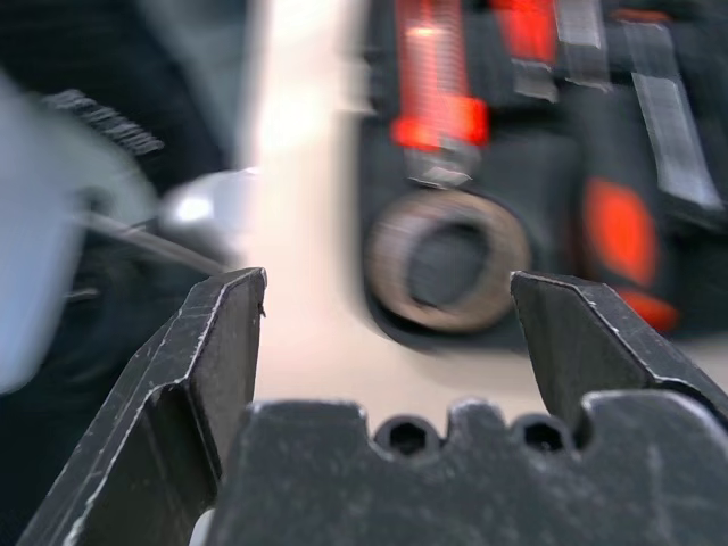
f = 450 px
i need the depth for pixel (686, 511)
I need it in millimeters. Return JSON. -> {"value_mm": 41}
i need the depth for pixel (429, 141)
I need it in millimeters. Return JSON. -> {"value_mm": 186}
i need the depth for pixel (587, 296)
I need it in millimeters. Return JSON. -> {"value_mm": 75}
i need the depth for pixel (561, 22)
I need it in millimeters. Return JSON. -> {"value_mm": 188}
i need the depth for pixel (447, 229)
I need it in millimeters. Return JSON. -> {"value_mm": 175}
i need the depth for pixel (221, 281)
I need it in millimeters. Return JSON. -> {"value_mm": 82}
